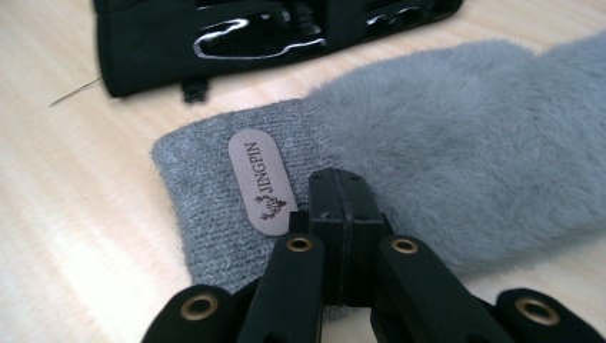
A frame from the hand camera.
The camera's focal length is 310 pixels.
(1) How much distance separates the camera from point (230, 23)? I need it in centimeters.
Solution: Roughly 15.7 cm
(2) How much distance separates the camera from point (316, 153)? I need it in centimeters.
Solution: Roughly 11.8 cm
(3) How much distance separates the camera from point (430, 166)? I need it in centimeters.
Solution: Roughly 10.7 cm
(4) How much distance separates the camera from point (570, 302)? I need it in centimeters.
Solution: Roughly 11.4 cm
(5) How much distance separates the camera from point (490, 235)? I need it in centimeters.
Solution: Roughly 9.3 cm
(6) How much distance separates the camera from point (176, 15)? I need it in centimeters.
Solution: Roughly 15.9 cm
